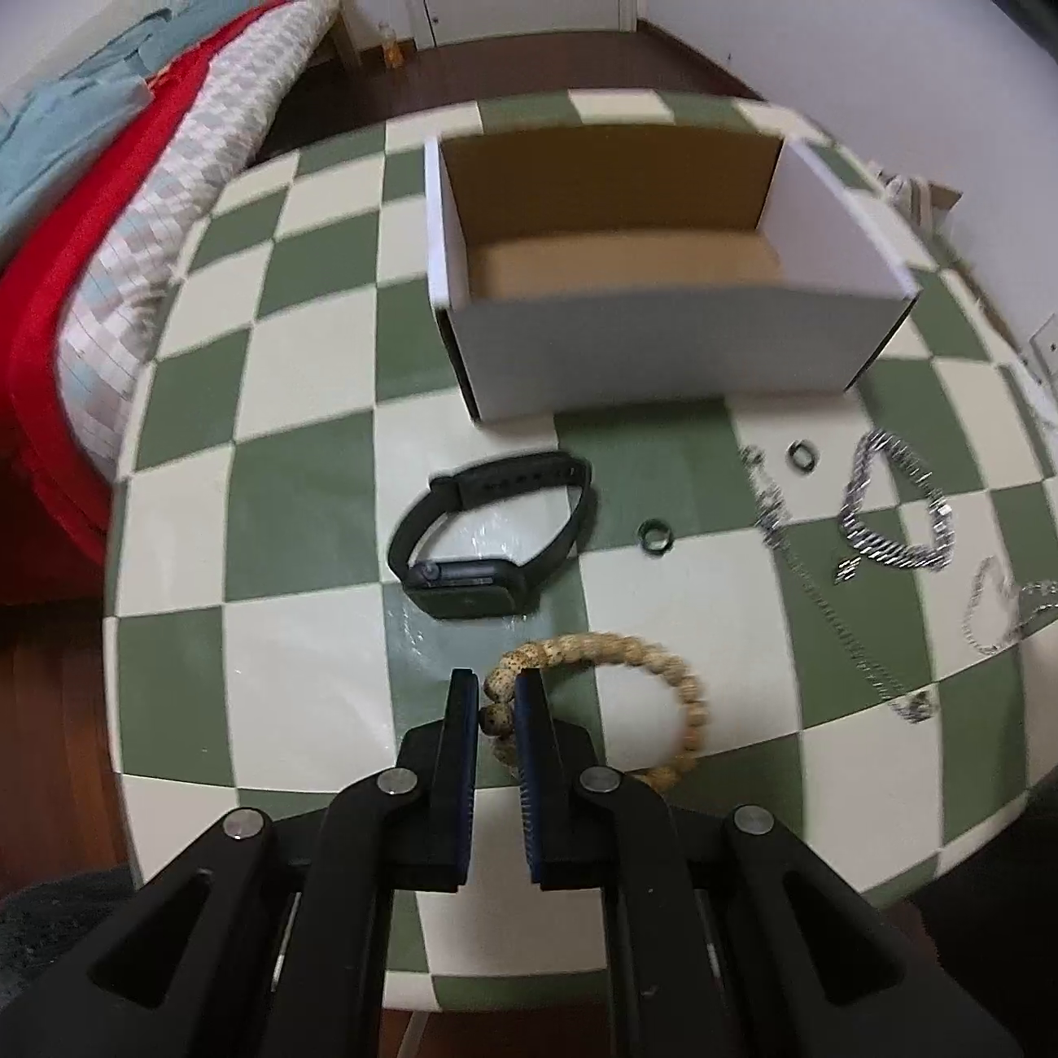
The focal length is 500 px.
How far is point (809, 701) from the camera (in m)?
0.156
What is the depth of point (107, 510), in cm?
33.3
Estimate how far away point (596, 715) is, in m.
0.167
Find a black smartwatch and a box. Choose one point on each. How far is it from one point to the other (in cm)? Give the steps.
Black smartwatch: pixel (445, 589), depth ≈ 15.7 cm
Box: pixel (603, 262), depth ≈ 21.7 cm
Gap in the image plane ≈ 17.3 cm
Depth gap = 21.7 - 15.7 = 6.0 cm
Straight-line distance = √(gap in the image plane² + depth gap²) = √(17.3² + 6.0²) = 18.3 cm
